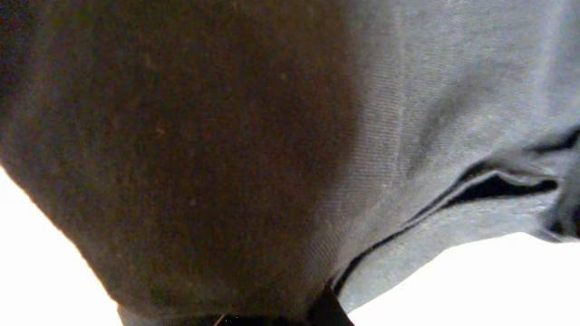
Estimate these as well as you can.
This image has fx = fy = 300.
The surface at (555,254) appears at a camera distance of 228 millimeters.
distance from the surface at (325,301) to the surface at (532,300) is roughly 303 millimeters
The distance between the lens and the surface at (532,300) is 262 millimeters.
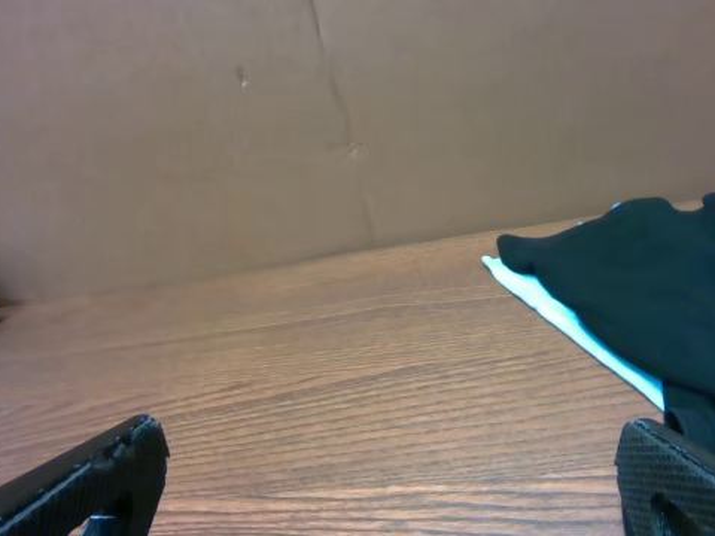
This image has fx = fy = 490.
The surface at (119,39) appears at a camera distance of 555 millimeters.
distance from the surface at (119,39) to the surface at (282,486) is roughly 510 millimeters
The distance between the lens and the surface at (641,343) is 334 millimeters.
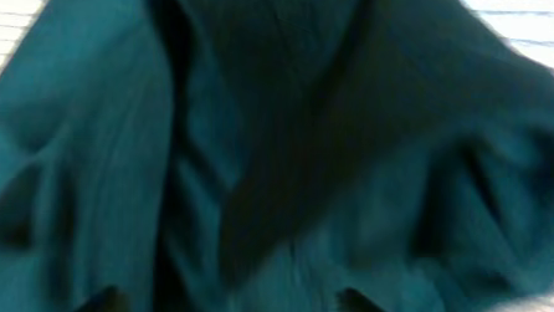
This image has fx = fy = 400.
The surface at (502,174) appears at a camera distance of 180 millimeters.
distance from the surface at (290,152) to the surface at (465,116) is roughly 72 millimeters
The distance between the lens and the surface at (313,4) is 172 millimeters.
